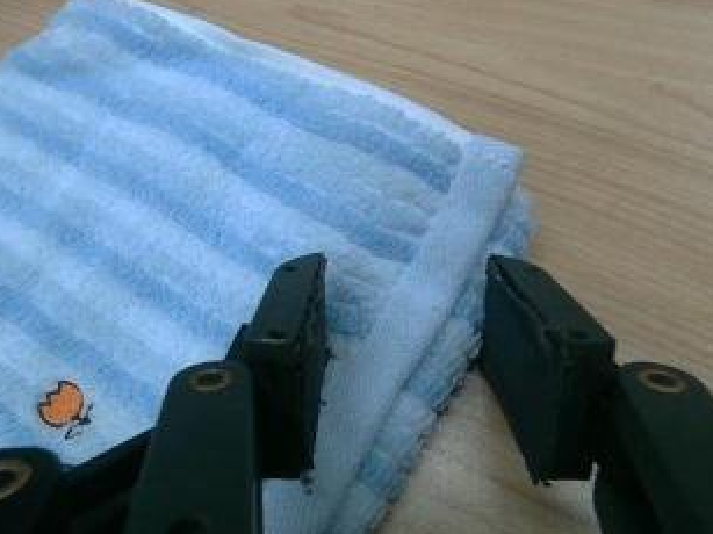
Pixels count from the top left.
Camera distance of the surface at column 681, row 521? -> About 4.9 cm.
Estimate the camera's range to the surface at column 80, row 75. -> About 13.8 cm.
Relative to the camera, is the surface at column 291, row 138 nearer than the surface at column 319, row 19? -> Yes.
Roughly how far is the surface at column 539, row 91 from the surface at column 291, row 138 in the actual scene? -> About 7.4 cm.
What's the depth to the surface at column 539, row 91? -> About 14.2 cm.
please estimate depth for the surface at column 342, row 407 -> About 9.1 cm.
